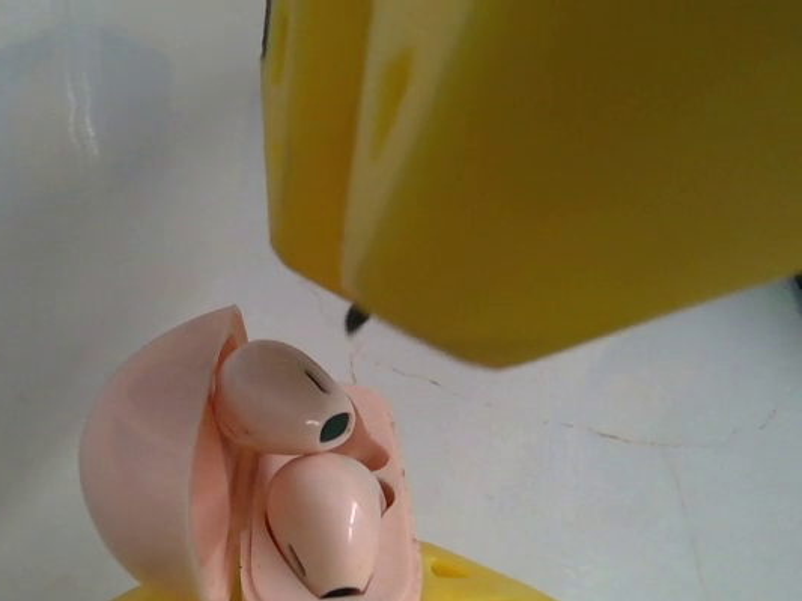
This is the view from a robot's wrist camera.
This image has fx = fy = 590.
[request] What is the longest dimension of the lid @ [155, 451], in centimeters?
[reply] In the real world, the longest dimension of the lid @ [155, 451] is about 3.0 cm.
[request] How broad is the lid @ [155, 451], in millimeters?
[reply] The width of the lid @ [155, 451] is 17 mm.
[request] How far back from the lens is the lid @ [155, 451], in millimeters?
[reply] The camera sees the lid @ [155, 451] at a depth of 60 mm.
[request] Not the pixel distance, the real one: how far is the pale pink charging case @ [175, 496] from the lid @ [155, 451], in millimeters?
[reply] In the real scene, the pale pink charging case @ [175, 496] and the lid @ [155, 451] are separated by 5 mm, point to point.
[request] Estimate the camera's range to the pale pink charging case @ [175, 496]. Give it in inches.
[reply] From the lens, the pale pink charging case @ [175, 496] is about 2.3 in away.
